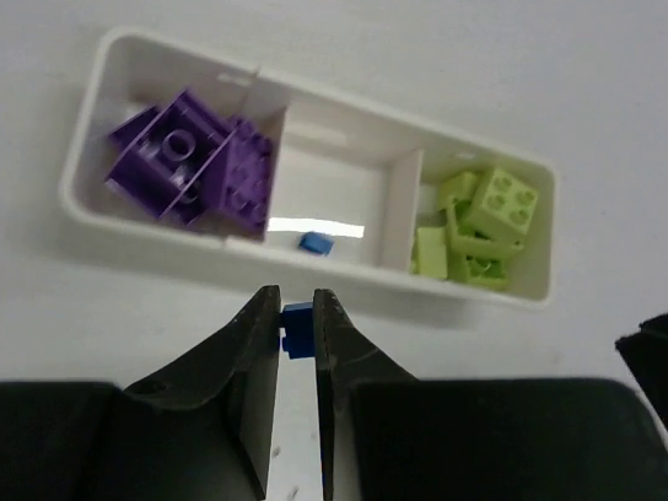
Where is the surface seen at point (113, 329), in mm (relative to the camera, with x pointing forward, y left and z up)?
(260, 121, -43)

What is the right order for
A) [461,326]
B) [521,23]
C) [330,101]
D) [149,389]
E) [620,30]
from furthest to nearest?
[620,30] → [521,23] → [461,326] → [330,101] → [149,389]

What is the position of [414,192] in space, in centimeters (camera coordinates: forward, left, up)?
(29.3, -4.9, 3.6)

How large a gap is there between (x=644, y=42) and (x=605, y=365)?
30.7 centimetres

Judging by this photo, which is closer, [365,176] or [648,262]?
[365,176]

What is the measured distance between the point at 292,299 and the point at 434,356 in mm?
107

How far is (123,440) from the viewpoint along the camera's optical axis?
0.040 metres

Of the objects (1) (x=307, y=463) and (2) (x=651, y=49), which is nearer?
(1) (x=307, y=463)

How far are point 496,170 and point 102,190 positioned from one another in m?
0.226

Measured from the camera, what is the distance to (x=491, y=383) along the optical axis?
0.115 feet

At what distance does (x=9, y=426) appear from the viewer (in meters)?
0.032

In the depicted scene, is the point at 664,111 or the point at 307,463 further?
the point at 664,111

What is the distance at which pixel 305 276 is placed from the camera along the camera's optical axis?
30.3cm

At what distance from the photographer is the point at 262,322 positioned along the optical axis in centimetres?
11.1

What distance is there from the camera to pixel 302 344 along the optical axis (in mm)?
151

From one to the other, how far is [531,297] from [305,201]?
0.500 ft

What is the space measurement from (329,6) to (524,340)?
28.0cm

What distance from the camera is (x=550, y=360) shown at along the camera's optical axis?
365 mm

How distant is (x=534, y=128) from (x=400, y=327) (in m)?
0.202

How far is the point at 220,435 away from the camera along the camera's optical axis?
6.0cm

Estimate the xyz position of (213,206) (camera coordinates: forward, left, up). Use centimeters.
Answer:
(24.3, 6.2, 2.2)

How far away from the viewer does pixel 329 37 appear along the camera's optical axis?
33.3 cm

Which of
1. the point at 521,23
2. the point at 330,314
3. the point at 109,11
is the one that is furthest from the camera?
the point at 521,23
